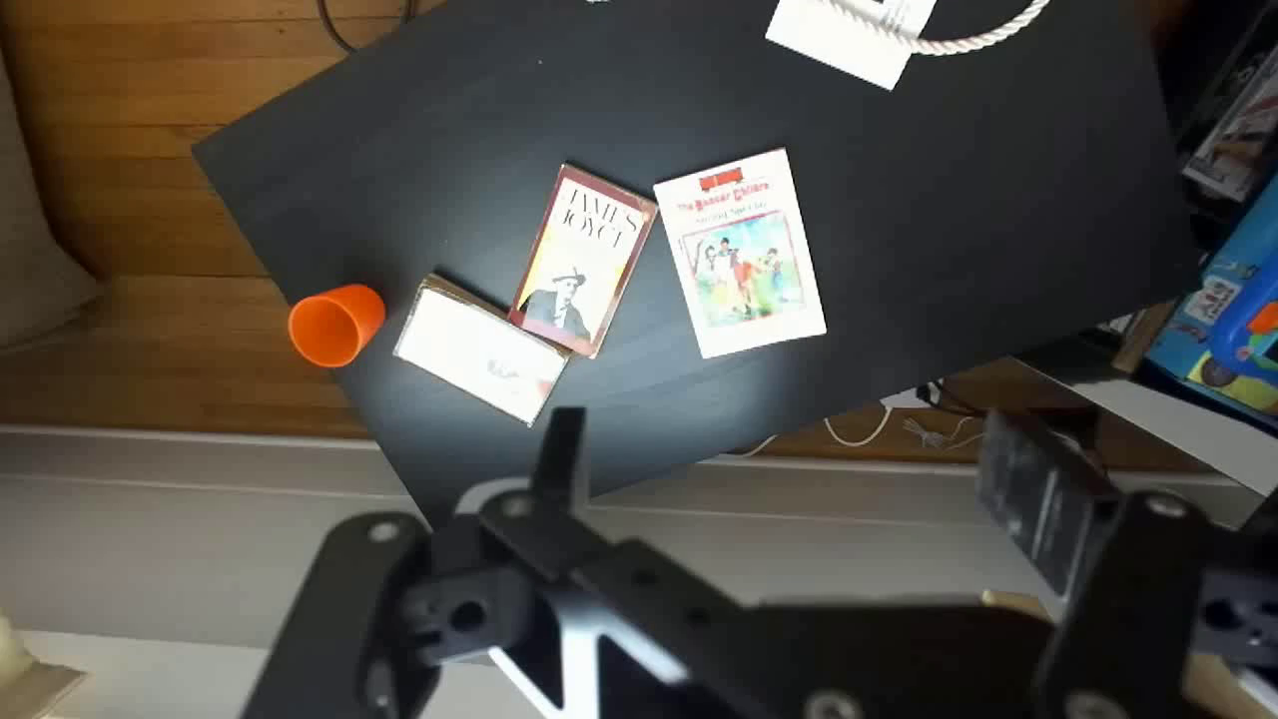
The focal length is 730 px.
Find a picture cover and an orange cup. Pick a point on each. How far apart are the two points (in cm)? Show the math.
Picture cover: pixel (730, 206), depth ≈ 73.4 cm
Orange cup: pixel (339, 316), depth ≈ 81.8 cm
Gap across the image ≈ 43.8 cm
Depth gap = 81.8 - 73.4 = 8.4 cm
Total distance = √(gap across the image² + depth gap²) = √(43.8² + 8.4²) = 44.6 cm
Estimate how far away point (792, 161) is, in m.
0.717
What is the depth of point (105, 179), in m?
1.298
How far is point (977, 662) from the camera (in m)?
0.085
